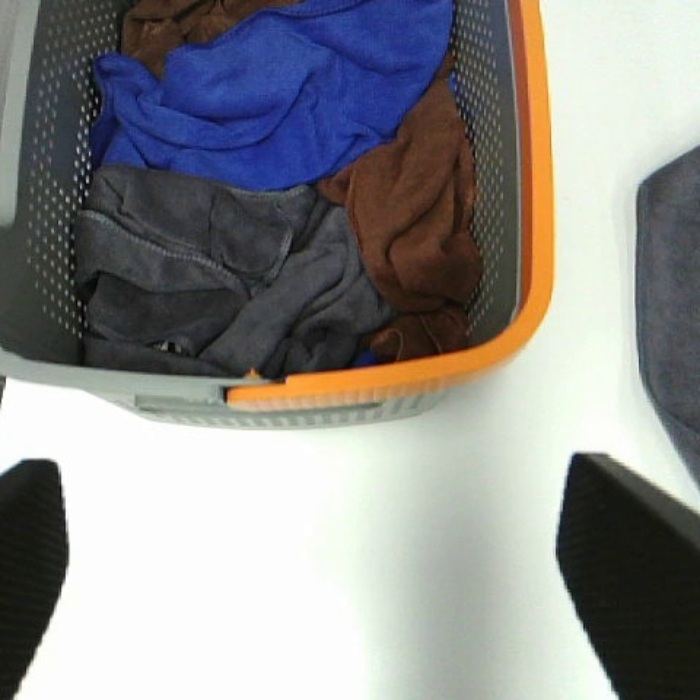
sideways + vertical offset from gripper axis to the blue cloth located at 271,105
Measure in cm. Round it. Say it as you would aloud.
two centimetres left; three centimetres up
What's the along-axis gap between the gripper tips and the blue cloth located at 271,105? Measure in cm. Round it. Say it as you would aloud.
forty-one centimetres
